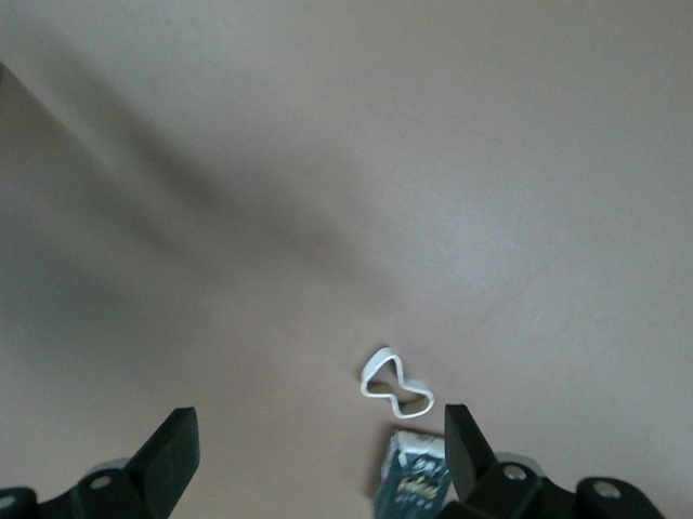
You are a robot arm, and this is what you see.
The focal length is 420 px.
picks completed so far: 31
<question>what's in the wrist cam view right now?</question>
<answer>A plain pale surface with a white curvy outline-shaped piece and a dark printed packet near the black gripper fingers, plus a soft shadow on the left.</answer>
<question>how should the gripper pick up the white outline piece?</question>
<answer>Gently, by its thin rim.</answer>
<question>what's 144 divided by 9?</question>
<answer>144 divided by 9 is 16.</answer>
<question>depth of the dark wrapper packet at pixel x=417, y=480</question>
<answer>0.322 metres</answer>
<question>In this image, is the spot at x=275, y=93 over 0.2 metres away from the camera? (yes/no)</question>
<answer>yes</answer>
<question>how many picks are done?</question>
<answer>31 picks</answer>
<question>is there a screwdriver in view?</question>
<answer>No, none visible.</answer>
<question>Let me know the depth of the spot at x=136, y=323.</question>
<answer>0.338 metres</answer>
